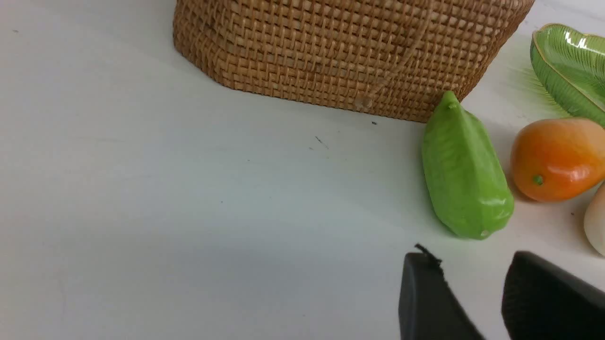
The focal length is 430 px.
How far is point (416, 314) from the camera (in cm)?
8.2
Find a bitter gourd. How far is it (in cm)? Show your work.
Position in the image: (463, 174)
Edges: (425, 180), (496, 153)
Size in the image = √((496 - 425)² + (180 - 153)²) = 76 px
Real size ≈ 4.9 cm
Depth = focal length × real size / size in the image = 430 × 4.9 / 76 = 27.7 cm
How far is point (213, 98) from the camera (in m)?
0.307
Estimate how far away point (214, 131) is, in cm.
28.5
